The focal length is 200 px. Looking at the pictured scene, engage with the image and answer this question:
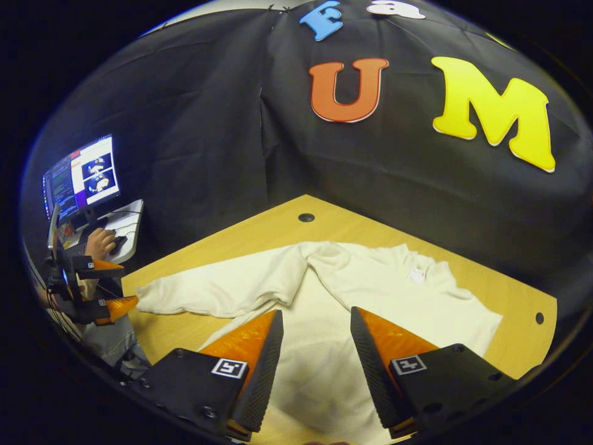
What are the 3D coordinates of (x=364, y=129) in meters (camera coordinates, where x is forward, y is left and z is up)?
(0.518, -0.198, 0.324)

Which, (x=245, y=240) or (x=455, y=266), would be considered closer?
(x=455, y=266)

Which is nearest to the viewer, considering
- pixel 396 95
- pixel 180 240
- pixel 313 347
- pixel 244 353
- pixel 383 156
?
pixel 244 353

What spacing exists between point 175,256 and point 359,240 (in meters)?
0.560

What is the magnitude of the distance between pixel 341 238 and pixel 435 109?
1.629 feet

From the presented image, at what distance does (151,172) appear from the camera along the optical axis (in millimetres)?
789

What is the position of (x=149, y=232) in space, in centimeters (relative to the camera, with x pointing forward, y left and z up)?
(87.5, 82.1, -5.6)

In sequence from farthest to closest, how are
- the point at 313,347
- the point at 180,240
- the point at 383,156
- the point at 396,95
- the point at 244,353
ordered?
1. the point at 180,240
2. the point at 383,156
3. the point at 396,95
4. the point at 313,347
5. the point at 244,353

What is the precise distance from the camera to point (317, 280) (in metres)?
0.422

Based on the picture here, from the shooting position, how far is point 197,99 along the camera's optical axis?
25.76 inches

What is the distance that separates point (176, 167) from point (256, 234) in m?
0.611

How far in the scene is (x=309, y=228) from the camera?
24.33 inches

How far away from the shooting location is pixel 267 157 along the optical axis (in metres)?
0.910

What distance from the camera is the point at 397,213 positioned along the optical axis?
56.4 centimetres

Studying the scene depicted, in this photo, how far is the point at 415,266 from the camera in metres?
0.413

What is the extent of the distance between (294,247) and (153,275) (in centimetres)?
43.3

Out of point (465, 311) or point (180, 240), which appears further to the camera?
point (180, 240)

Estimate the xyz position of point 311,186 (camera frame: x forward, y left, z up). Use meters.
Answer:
(0.800, -0.058, 0.168)

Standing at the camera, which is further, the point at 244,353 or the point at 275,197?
the point at 275,197

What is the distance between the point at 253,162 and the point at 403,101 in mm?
715

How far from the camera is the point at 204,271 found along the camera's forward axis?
0.460 meters

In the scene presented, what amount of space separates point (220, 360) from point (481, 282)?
0.587m

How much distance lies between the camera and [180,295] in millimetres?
389
